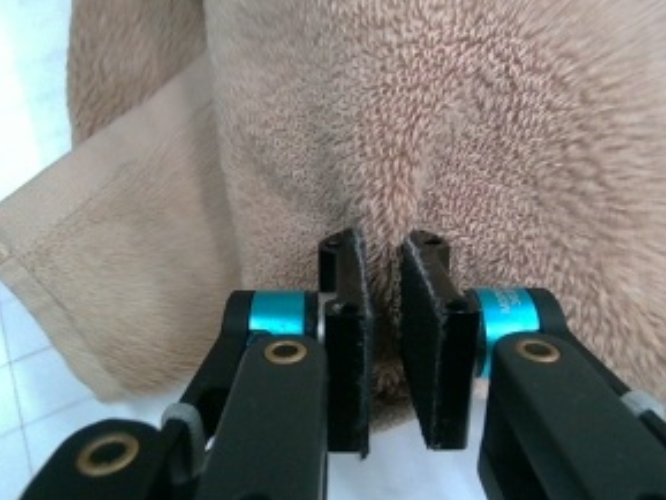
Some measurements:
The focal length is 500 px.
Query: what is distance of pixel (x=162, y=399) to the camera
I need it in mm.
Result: Approximately 126 millimeters.
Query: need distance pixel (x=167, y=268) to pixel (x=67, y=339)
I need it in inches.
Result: That's roughly 1.3 inches.
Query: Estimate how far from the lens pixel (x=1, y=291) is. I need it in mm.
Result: Somewhere near 152 millimeters.
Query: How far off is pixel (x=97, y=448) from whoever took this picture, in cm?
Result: About 5.7 centimeters.
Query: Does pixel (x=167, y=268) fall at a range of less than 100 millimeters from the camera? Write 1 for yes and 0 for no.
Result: 0
